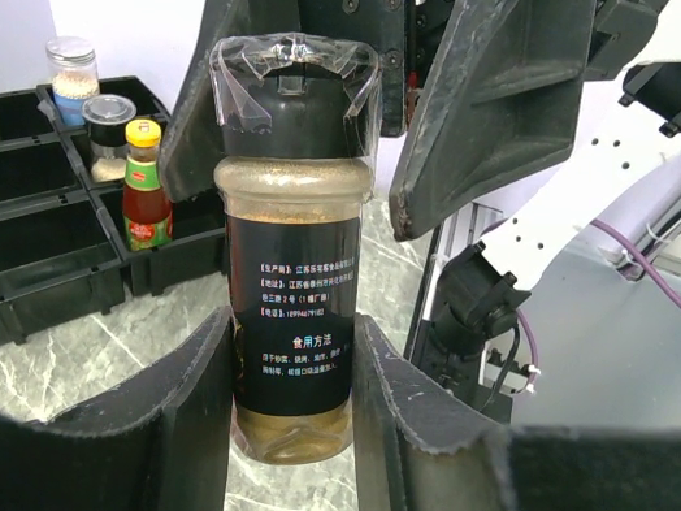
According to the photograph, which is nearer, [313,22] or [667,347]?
[313,22]

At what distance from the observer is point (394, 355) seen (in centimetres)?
10.6

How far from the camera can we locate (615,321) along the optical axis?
73.2 cm

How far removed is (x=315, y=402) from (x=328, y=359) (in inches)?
0.45

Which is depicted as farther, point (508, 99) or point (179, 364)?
point (508, 99)

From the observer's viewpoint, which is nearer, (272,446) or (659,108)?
(272,446)

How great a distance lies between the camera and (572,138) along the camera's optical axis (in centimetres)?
15.1

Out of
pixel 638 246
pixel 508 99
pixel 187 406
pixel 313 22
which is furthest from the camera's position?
pixel 638 246

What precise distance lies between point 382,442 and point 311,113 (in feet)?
0.224

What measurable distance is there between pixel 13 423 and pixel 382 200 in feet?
2.567

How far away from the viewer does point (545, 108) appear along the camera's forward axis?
150mm

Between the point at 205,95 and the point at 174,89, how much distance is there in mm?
783

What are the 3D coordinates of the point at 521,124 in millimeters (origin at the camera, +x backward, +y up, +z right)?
(-152, 39, 53)

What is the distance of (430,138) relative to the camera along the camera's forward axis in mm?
106

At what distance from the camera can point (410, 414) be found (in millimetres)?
76

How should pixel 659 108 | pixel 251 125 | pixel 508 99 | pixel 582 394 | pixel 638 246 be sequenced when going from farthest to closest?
pixel 638 246, pixel 582 394, pixel 659 108, pixel 508 99, pixel 251 125

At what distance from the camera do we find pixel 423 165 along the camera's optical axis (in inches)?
4.10

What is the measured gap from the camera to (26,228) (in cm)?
55.5

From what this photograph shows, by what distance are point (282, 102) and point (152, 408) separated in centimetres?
6.6

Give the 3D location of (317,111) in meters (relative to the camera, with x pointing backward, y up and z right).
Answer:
(-0.109, 0.031, -0.005)

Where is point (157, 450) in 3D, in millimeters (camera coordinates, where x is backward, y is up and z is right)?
(-67, -26, -25)

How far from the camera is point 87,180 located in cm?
58.9

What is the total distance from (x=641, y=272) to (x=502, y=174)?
793 millimetres
